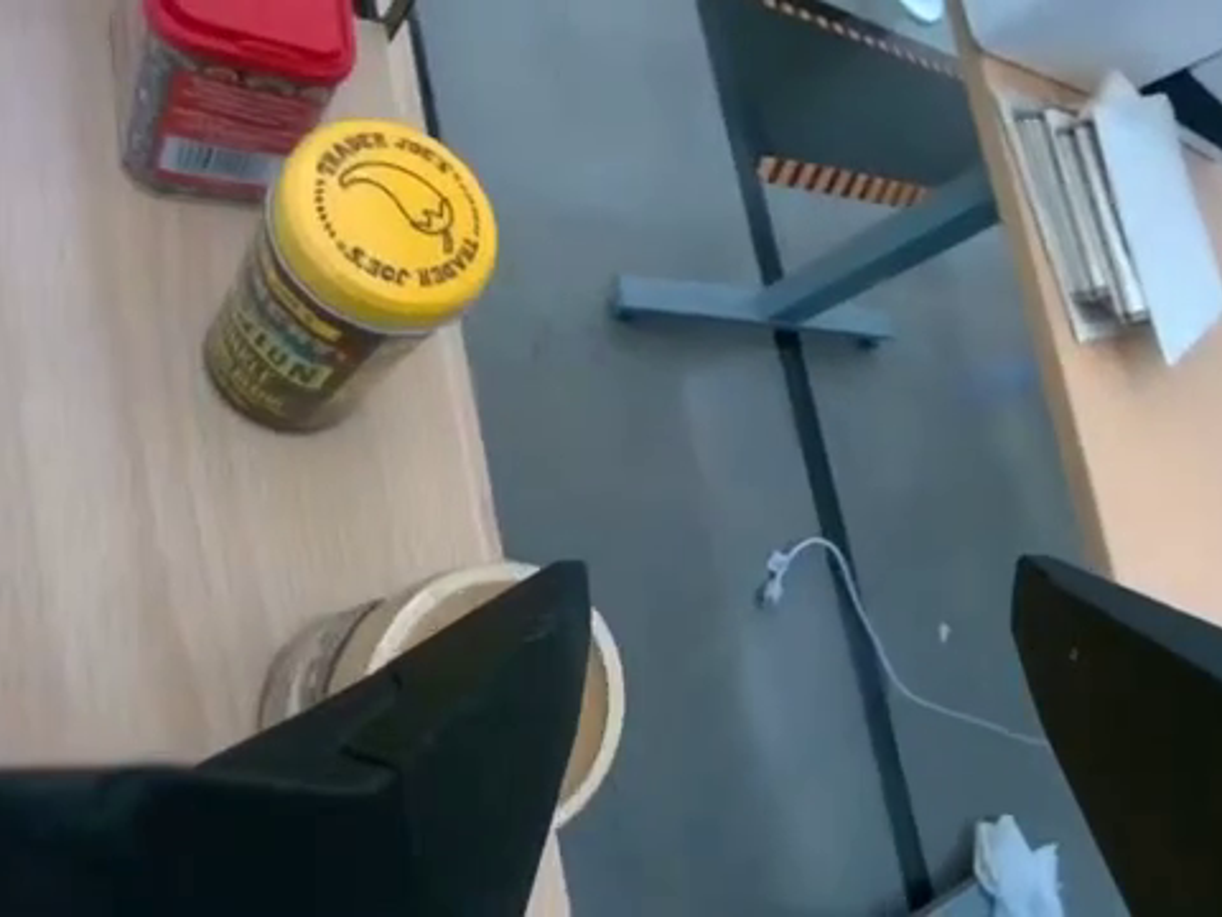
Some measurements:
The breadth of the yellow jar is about 43 millimeters.
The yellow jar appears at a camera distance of 180 millimeters.
